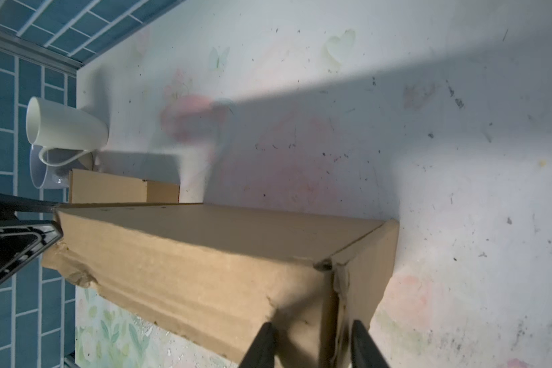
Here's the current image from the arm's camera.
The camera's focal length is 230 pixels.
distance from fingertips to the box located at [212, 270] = 2.0 inches
